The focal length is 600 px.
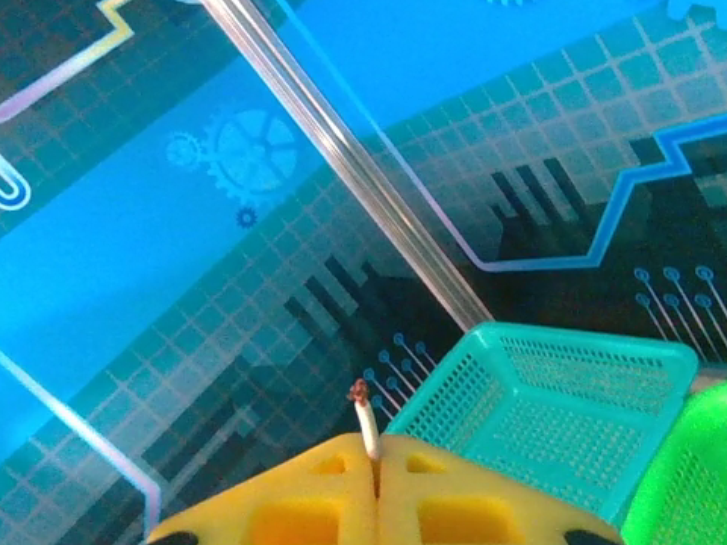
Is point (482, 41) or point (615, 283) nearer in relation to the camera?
point (482, 41)

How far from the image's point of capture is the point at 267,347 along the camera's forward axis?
824mm

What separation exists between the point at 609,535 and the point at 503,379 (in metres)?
0.810

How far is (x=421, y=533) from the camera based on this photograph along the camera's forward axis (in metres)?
0.070

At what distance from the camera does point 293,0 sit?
0.734 meters

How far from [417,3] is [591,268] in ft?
1.216

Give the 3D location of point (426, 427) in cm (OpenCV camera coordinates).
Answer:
(8.4, 20.7, 80.1)

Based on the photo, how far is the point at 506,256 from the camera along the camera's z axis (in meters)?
0.820

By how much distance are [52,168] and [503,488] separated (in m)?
0.753

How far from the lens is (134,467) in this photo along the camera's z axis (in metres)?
0.740

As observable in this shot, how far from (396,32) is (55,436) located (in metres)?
0.610

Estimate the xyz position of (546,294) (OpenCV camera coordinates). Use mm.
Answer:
(253, 30, 820)

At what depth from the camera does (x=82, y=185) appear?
28.22 inches

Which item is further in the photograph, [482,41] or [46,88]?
[46,88]

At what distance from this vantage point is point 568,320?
82.5 centimetres

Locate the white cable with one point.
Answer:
(365, 420)

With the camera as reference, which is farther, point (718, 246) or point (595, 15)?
point (718, 246)

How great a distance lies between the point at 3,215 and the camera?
0.677 m
